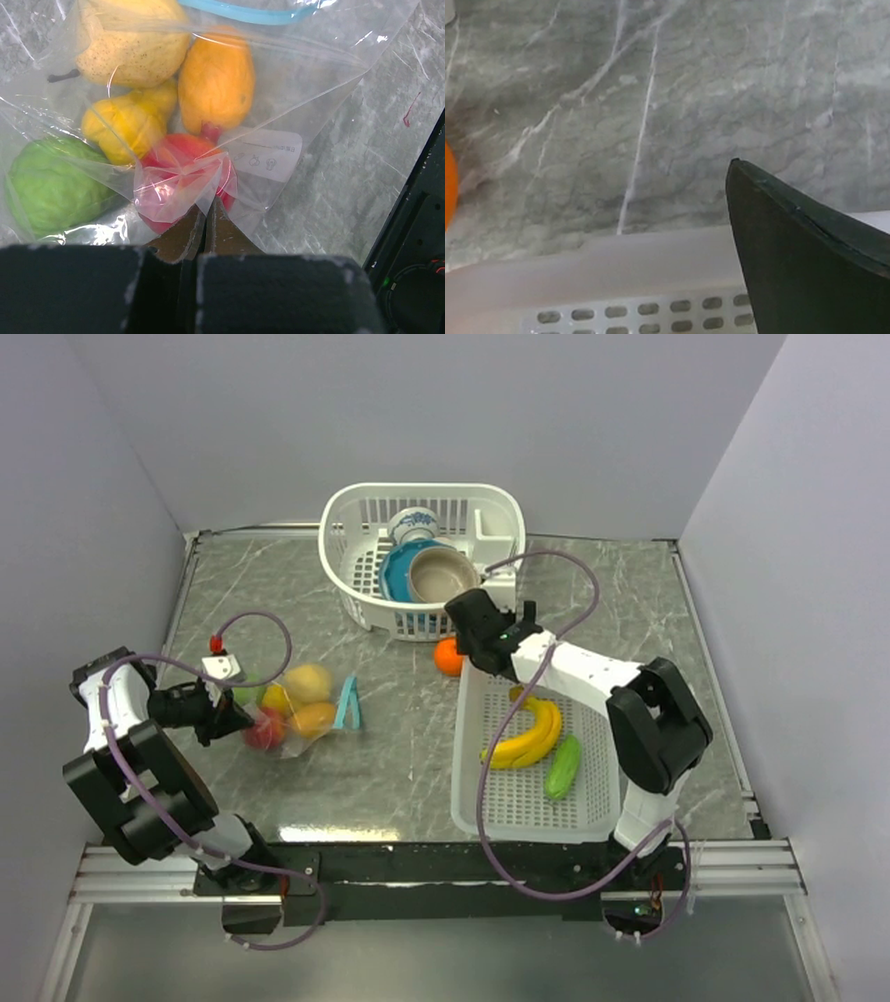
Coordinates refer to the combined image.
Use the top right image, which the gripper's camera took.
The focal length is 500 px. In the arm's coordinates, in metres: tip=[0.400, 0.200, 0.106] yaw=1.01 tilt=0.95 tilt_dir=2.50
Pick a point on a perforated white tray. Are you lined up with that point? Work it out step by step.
Perforated white tray: pixel (514, 282)
Where the gripper would land if lowered straight down: (569, 161)
Gap right in the picture ≈ -0.020 m
Gap up in the picture ≈ -0.032 m
Picture right, in the arm's axes = (cos(yaw), sin(yaw)) = (cos(1.01), sin(1.01)) = (0.532, 0.847)
Picture up, in the arm's axes = (-sin(yaw), cos(yaw)) = (-0.847, 0.532)
Move = gap right × picture right + gap up × picture up = -0.020 × (0.532, 0.847) + (-0.032) × (-0.847, 0.532) = (0.016, -0.034) m
Goal = tip + move = (0.400, 0.200) + (0.016, -0.034) = (0.416, 0.166) m
Length of the move = √(0.016² + (-0.034)²) = 0.038 m
Lined up (within 0.02 m)? 0.038 ≥ 0.02, so no
